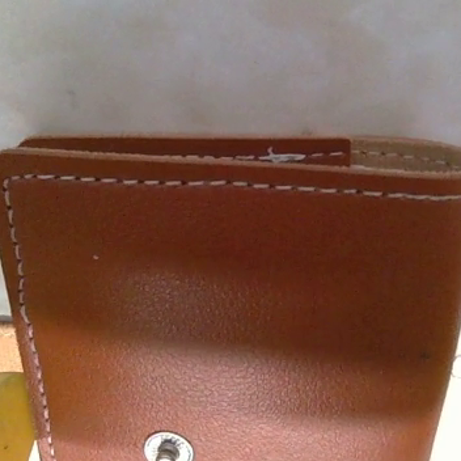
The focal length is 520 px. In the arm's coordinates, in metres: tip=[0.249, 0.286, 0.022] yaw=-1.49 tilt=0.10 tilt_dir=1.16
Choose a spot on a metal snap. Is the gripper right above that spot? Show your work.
Metal snap: pixel (169, 451)
Where the gripper would land: (273, 396)
Error right in the picture: about -0.017 m
Error up in the picture: about -0.006 m
Picture right, in the arm's axes = (cos(yaw), sin(yaw)) = (cos(-1.49), sin(-1.49)) = (0.081, -0.997)
Picture up, in the arm's axes = (-sin(yaw), cos(yaw)) = (0.997, 0.081)
Move = error right * picture right + error up * picture up = -0.017 * (0.081, -0.997) + (-0.006) * (0.997, 0.081) = (-0.007, 0.016) m
New position = tip + move = (0.249, 0.286) + (-0.007, 0.016) = (0.242, 0.302) m
Length of the move = sqrt((-0.007)^2 + 0.016^2) = 0.017 m
Lined up (within 0.02 m)? 0.017 < 0.02, so yes
